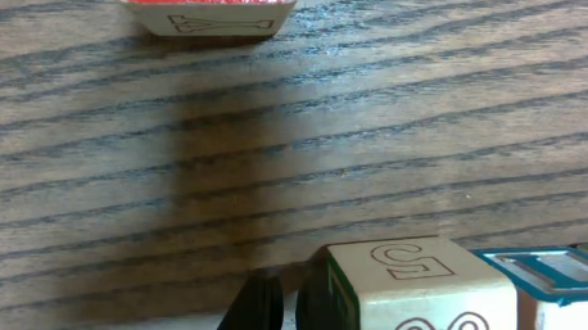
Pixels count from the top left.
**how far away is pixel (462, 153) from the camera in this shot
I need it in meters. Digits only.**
0.107

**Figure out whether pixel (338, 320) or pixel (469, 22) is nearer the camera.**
pixel (338, 320)

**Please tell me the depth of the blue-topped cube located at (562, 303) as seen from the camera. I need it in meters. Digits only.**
0.082

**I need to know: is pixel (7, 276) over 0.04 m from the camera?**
yes

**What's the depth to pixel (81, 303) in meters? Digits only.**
0.099

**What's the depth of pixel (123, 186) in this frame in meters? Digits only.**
0.097

